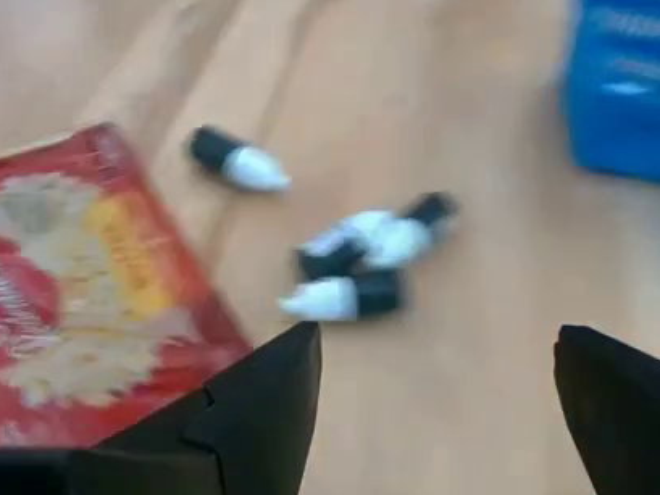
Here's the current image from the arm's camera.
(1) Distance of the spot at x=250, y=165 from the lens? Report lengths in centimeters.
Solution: 24.2 cm
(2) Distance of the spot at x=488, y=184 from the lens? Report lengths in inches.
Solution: 10.3 in
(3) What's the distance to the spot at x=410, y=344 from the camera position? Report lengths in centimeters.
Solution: 20.7 cm
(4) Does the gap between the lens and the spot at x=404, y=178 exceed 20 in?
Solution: No
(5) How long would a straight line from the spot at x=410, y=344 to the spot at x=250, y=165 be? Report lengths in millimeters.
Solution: 108 mm
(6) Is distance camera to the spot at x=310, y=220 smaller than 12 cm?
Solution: No
